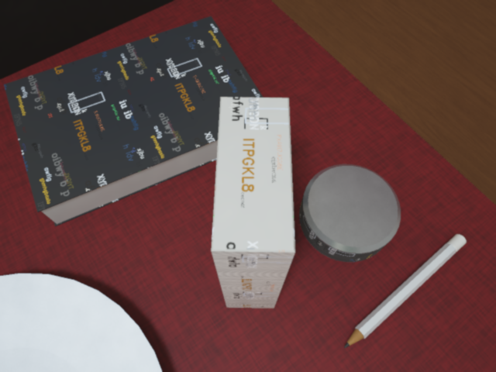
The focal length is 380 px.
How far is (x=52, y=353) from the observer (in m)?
0.306

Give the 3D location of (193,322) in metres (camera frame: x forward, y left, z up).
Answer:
(0.321, 0.046, -0.114)

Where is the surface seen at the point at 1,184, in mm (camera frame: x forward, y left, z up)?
(379, 244, 2)

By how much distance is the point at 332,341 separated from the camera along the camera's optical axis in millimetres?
315

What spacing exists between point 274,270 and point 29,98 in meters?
0.317

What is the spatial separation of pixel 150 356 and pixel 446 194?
30.5 cm

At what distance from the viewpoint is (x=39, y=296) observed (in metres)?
0.313

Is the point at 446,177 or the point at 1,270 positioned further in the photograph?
the point at 446,177

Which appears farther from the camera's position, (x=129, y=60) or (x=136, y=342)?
(x=129, y=60)

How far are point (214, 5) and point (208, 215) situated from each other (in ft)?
0.963

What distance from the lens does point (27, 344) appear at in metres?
0.309

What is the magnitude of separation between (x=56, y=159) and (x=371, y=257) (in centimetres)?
30.0

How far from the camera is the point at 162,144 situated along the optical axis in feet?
1.178

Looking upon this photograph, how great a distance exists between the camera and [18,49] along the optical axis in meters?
0.591

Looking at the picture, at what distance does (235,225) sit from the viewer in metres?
0.188

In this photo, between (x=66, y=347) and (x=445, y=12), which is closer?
(x=66, y=347)

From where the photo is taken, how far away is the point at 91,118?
0.372 metres

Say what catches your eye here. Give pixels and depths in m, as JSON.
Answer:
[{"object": "pencil", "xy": [406, 289], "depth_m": 0.324}, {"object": "can", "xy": [349, 212], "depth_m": 0.328}]
